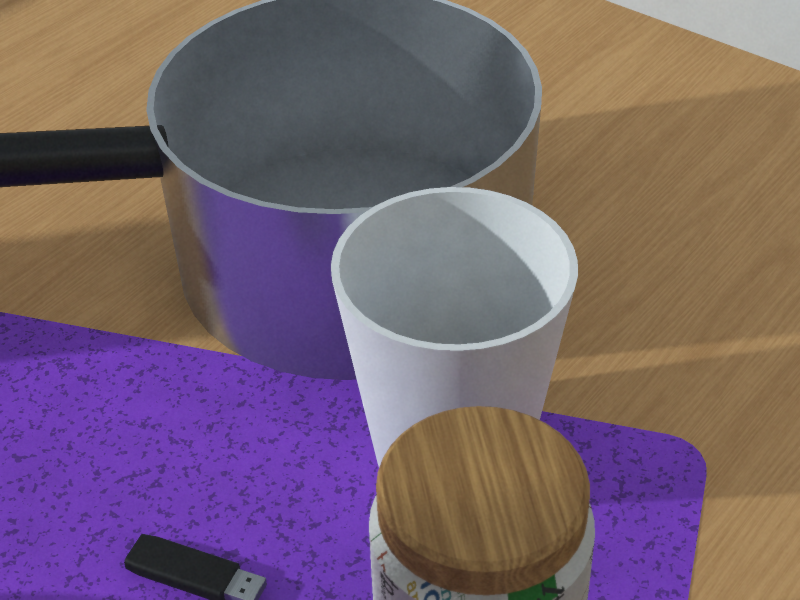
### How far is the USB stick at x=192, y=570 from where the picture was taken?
0.537 m

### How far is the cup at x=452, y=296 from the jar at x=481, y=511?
0.178 m

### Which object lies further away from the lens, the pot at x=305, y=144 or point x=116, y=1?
point x=116, y=1

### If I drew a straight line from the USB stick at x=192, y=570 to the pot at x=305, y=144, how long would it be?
0.265 m

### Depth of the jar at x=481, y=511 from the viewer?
0.409 m

